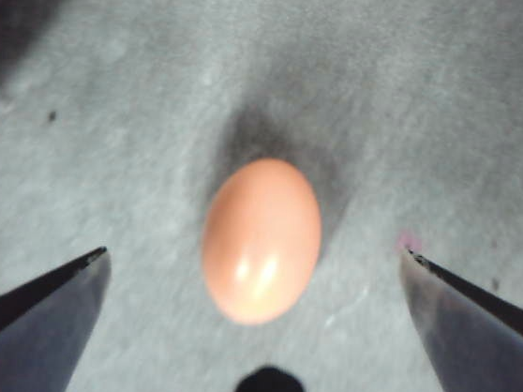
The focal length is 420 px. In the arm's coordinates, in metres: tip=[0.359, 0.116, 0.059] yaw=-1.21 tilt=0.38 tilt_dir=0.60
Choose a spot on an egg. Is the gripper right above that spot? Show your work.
Egg: at (262, 239)
Going straight down, the gripper lands at: (266, 252)
Error right in the picture ≈ -0.001 m
Error up in the picture ≈ 0.005 m
Picture right, in the arm's axes = (cos(yaw), sin(yaw)) = (cos(-1.21), sin(-1.21)) = (0.353, -0.936)
Picture up, in the arm's axes = (-sin(yaw), cos(yaw)) = (0.936, 0.353)
Move = error right × picture right + error up × picture up = -0.001 × (0.353, -0.936) + 0.005 × (0.936, 0.353) = (0.004, 0.003) m
Goal = tip + move = (0.359, 0.116) + (0.004, 0.003) = (0.363, 0.119) m
Distance to move = √(0.004² + 0.003²) = 0.005 m
Lined up (within 0.02 m)? 0.005 < 0.02, so yes
